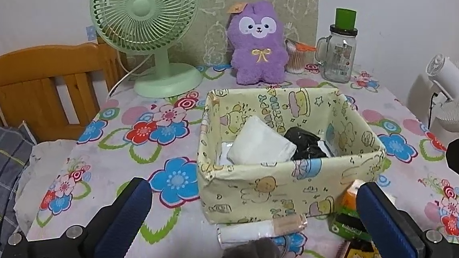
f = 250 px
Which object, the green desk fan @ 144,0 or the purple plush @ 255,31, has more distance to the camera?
The purple plush

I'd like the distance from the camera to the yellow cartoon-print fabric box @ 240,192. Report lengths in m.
0.230 m

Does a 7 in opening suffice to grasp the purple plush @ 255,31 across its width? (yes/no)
Yes

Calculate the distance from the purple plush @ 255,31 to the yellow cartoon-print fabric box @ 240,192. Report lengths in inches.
17.0 in

